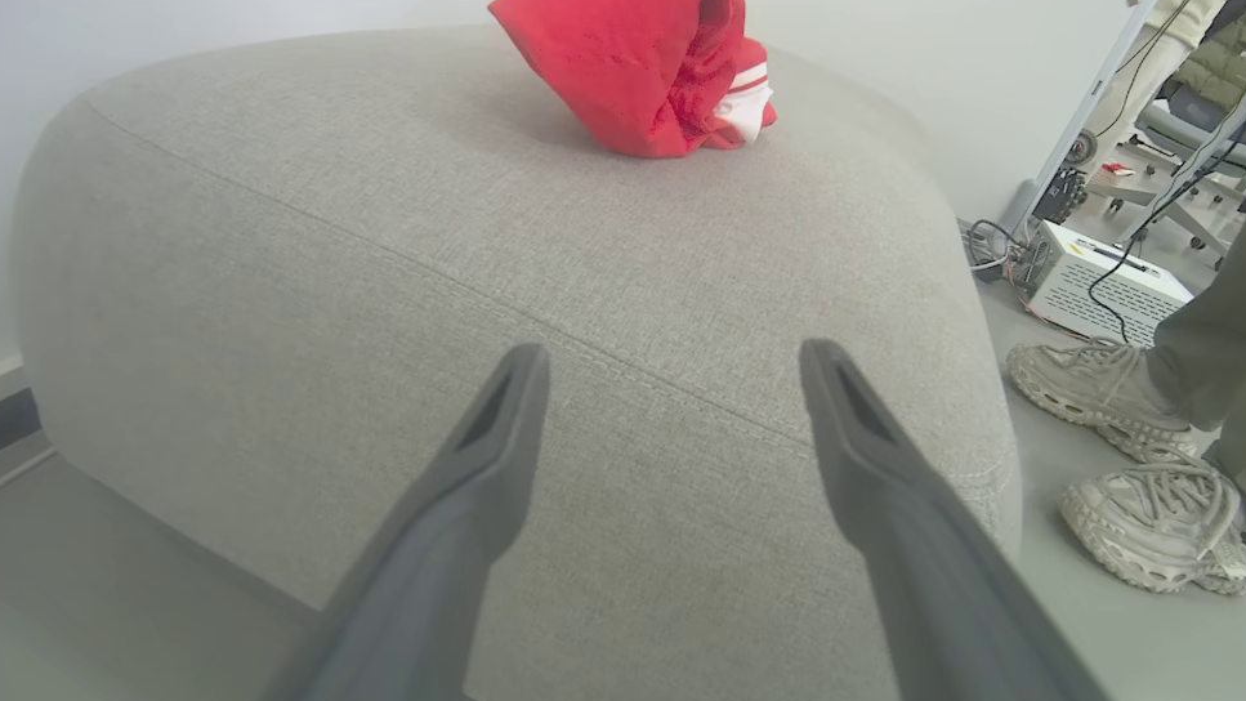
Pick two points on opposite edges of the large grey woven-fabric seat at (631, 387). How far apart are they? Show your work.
Physical span ≈ 53.3 cm
Edge pixels: (31, 387), (1000, 387)
Span in the image = 1000 − 31 = 969 px
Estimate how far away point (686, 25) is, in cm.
32.2
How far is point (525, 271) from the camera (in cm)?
27.5
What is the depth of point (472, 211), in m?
0.29
